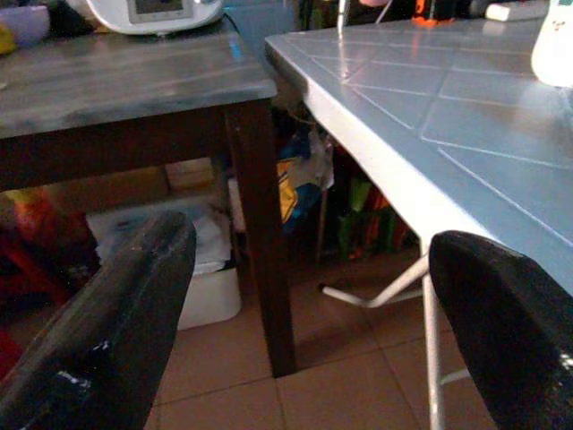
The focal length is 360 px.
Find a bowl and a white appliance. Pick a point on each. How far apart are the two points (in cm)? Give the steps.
Bowl: at (27, 21), depth ≈ 76.4 cm
White appliance: at (128, 17), depth ≈ 70.8 cm
Gap across the image ≈ 24.1 cm
Depth gap = 76.4 - 70.8 = 5.6 cm
Straight-line distance = √(gap across the image² + depth gap²) = √(24.1² + 5.6²) = 24.7 cm
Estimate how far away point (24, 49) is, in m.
0.754
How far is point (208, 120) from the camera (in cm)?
45.7
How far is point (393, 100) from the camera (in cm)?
34.7
